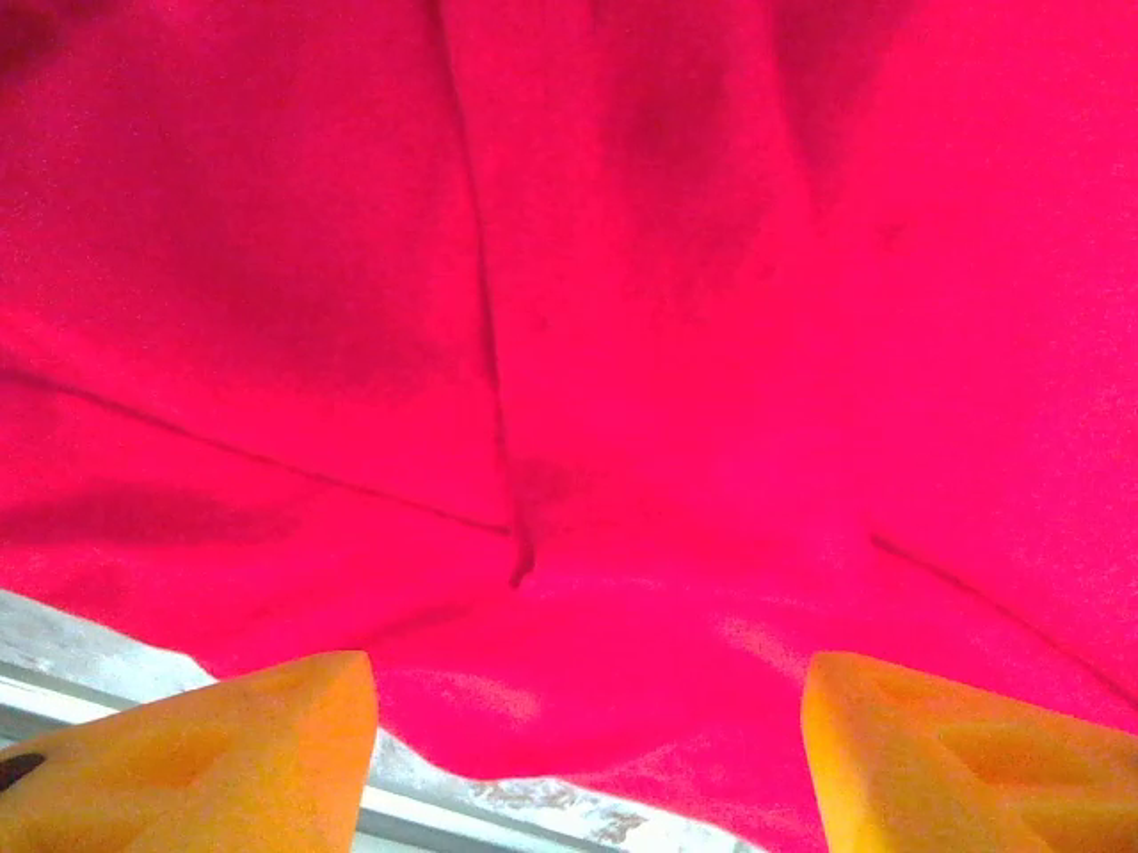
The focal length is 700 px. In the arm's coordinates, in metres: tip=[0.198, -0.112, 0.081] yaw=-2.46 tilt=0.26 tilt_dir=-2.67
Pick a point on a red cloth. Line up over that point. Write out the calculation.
Red cloth: pixel (591, 359)
Going straight down, the gripper lands at: (512, 459)
Offset right in the image ≈ 0.016 m
Offset up in the image ≈ 0.022 m
Image right, in the arm's axes = (cos(yaw), sin(yaw)) = (cos(-2.46), sin(-2.46)) = (-0.777, -0.630)
Image up, in the arm's axes = (-sin(yaw), cos(yaw)) = (0.630, -0.777)
Move = offset right * image right + offset up * image up = 0.016 * (-0.777, -0.630) + 0.022 * (0.630, -0.777) = (0.001, -0.027) m
Goal = tip + move = (0.198, -0.112) + (0.001, -0.027) = (0.199, -0.139) m
Length of the move = sqrt(0.001^2 + (-0.027)^2) = 0.027 m
Lined up to begin with (within 0.02 m)? 0.027 >= 0.02, so no
